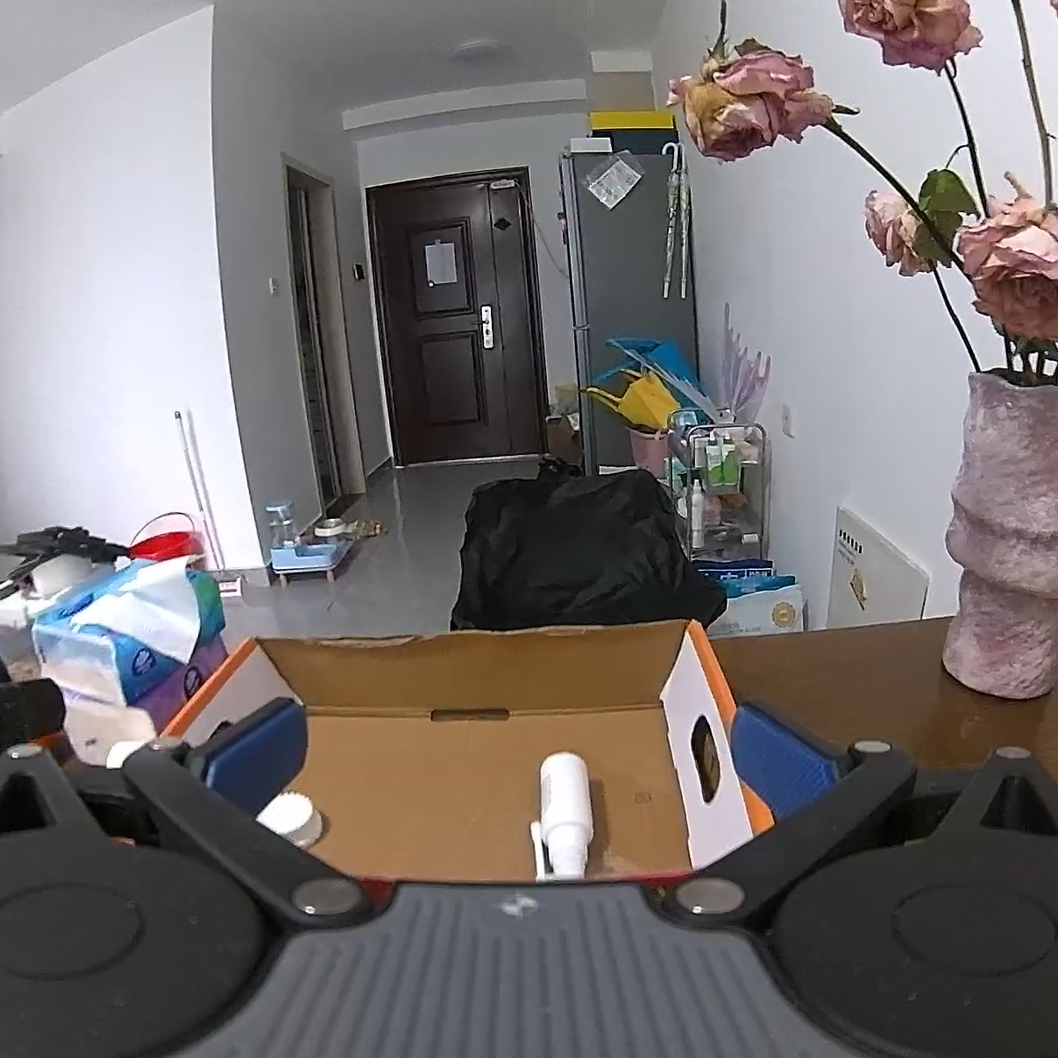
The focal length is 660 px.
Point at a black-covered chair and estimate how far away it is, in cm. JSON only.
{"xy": [572, 550], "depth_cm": 152.0}
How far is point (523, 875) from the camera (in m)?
0.33
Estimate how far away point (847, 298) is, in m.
1.22
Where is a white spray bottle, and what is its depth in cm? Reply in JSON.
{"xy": [565, 809], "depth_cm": 33.9}
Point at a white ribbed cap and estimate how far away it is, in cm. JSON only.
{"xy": [292, 820], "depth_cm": 35.0}
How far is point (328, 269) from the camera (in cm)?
369.3
